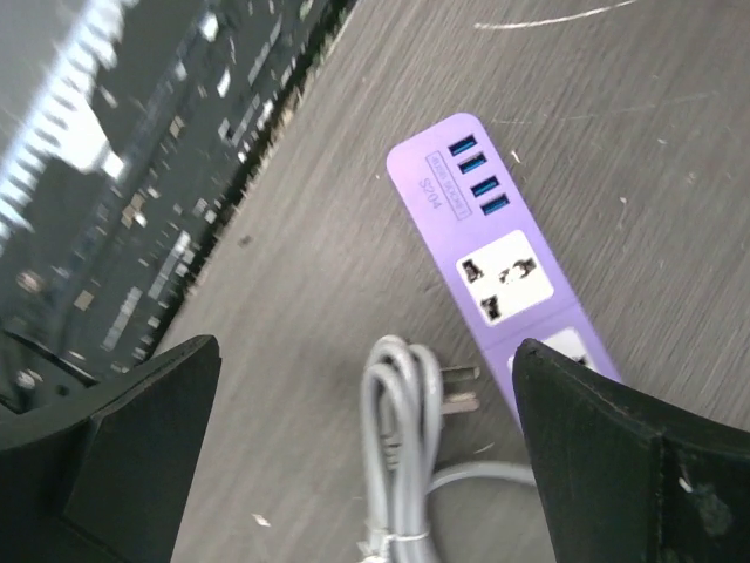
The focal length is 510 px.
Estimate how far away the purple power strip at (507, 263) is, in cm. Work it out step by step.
Actual span ≈ 4.8 cm
Edges: (451, 293), (545, 243)
Apparent span = sqrt((545 - 451)^2 + (293 - 243)^2) = 106 px
Distance = focal length * actual span / apparent span = 510 * 4.8 / 106 = 23.1 cm
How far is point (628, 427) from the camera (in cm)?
8.2
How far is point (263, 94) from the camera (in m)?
0.276
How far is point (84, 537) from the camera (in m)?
0.083
